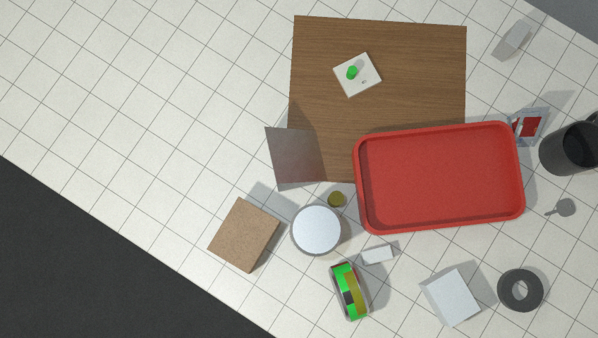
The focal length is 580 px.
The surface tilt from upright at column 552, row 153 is 0 deg.
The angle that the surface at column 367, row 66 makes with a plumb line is 90 deg.
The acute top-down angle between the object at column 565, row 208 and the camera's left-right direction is 18 deg.
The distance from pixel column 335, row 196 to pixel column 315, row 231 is 9.3 cm.
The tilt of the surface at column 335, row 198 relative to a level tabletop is 0 deg.
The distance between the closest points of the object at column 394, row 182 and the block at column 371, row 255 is 1.6 cm.
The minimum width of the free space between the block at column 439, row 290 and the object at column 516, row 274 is 4.7 cm.
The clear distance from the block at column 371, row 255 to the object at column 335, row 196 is 7.7 cm.
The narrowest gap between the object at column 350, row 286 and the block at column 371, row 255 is 2.0 cm.
